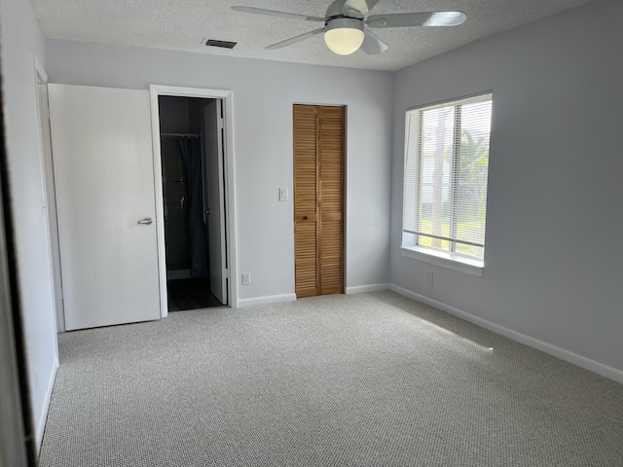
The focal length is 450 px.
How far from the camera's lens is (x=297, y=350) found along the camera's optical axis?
350cm

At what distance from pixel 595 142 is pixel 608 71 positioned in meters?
0.45

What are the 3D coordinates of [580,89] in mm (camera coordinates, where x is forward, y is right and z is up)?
(3092, 1850, 994)

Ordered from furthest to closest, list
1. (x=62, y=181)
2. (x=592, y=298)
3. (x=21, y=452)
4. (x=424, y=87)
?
1. (x=424, y=87)
2. (x=62, y=181)
3. (x=592, y=298)
4. (x=21, y=452)

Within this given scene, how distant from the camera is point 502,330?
12.5 ft

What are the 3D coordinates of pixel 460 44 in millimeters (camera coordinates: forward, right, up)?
(3971, 1319, 1671)

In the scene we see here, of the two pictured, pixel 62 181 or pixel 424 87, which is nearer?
pixel 62 181

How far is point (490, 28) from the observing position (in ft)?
11.7

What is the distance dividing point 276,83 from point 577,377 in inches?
143

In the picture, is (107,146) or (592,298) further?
(107,146)

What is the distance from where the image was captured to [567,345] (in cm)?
330

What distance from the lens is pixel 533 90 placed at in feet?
11.2

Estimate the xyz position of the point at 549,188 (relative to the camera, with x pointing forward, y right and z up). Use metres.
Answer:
(3.34, 1.77, 0.34)

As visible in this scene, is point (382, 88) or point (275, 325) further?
point (382, 88)

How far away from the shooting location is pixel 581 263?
3.15 metres

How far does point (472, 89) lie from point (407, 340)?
2.27 metres

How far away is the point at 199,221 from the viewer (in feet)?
18.6

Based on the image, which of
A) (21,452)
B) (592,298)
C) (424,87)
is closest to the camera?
(21,452)

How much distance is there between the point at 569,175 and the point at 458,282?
1.45 m

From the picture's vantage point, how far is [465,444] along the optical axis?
7.54 ft

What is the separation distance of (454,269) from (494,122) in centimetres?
139

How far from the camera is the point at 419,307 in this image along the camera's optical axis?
4598 millimetres

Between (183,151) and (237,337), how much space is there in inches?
114
